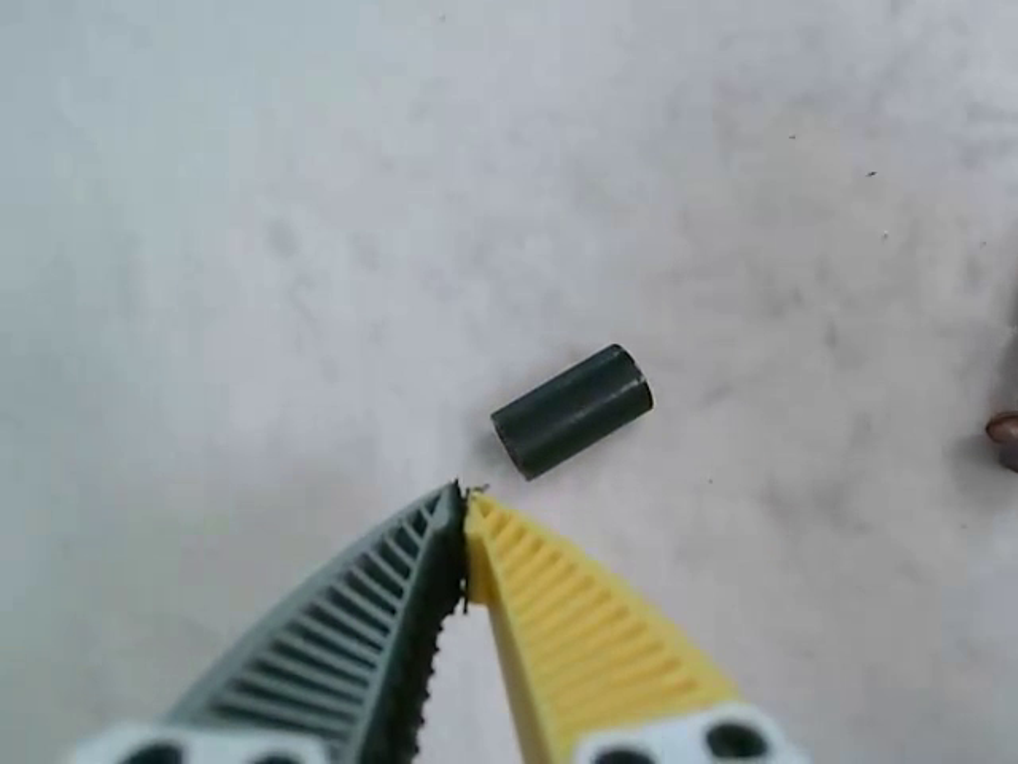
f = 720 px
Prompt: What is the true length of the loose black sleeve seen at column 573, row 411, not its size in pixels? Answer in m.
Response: 0.037 metres

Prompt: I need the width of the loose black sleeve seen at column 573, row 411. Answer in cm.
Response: 1.8 centimetres

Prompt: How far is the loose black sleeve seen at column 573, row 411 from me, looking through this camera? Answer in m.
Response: 0.167 metres

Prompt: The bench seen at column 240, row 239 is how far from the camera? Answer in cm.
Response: 20.0 centimetres

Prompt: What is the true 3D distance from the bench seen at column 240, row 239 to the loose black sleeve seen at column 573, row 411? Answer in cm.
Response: 10.7 centimetres

